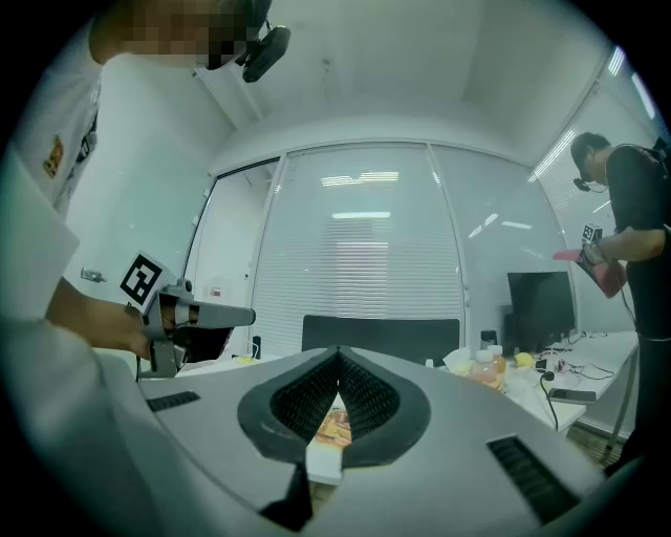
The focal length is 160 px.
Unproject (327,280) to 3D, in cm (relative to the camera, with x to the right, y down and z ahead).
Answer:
(-5.6, 6.4, 88.0)

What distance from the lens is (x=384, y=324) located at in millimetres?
740

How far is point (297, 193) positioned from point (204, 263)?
1414mm

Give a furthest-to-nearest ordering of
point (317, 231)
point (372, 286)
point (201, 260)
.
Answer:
point (201, 260), point (317, 231), point (372, 286)

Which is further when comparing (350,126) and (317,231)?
(350,126)

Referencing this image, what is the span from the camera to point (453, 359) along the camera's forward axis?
556 mm

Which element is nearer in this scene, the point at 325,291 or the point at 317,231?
the point at 325,291

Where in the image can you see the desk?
(596, 367)

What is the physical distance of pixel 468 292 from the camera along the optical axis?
726 mm

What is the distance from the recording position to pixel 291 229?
1020 mm

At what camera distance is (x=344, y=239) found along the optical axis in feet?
3.08

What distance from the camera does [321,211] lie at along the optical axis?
102.7cm

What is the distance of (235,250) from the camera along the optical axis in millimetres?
1854

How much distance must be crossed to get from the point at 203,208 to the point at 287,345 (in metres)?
1.67

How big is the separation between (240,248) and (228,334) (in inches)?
79.82

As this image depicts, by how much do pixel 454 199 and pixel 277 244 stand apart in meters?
1.25

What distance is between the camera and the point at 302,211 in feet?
3.45

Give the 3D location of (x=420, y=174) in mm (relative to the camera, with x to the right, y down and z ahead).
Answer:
(622, -706, 996)
